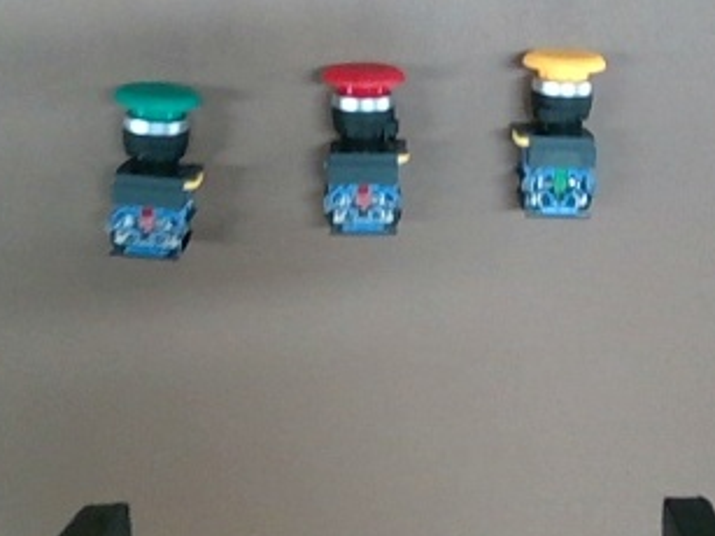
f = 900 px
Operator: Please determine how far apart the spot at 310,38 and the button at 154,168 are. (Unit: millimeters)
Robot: My estimate is 94 mm.
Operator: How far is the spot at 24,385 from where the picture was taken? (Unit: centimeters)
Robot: The spot at 24,385 sits about 48.4 cm away.
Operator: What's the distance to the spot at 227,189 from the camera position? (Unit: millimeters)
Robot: Somewhere near 450 mm.
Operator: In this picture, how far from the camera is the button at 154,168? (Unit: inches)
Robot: Somewhere near 16.7 in.
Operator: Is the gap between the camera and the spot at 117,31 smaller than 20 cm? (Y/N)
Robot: N
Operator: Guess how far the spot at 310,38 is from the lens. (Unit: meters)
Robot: 0.425 m from the camera.
